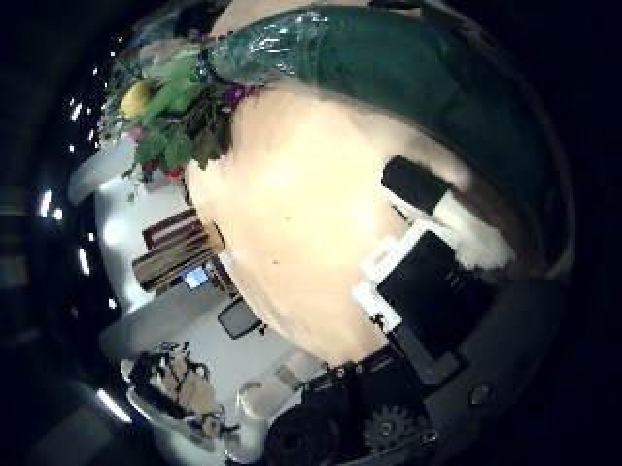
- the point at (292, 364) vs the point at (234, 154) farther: The point at (292, 364).
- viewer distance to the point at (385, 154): 66 mm.
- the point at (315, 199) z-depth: 111 mm.
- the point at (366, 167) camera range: 76 mm.
